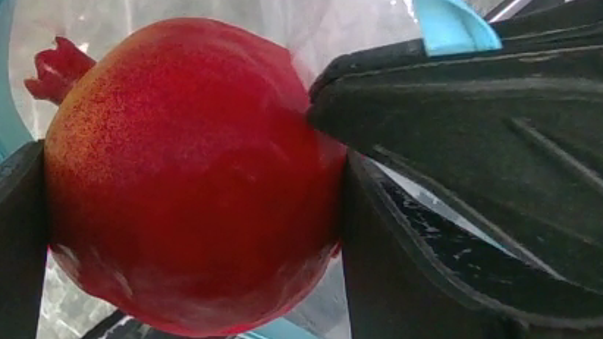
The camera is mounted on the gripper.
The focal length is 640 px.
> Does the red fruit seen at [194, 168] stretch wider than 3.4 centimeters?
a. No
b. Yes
b
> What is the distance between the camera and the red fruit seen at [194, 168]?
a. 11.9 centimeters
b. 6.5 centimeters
a
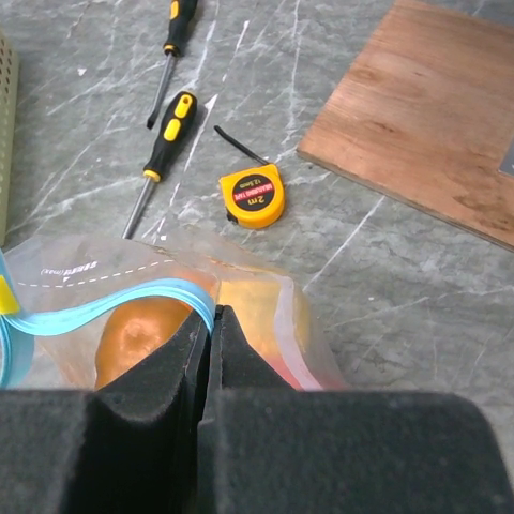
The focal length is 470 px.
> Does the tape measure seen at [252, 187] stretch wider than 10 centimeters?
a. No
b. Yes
a
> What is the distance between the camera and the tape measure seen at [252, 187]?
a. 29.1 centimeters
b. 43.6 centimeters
b
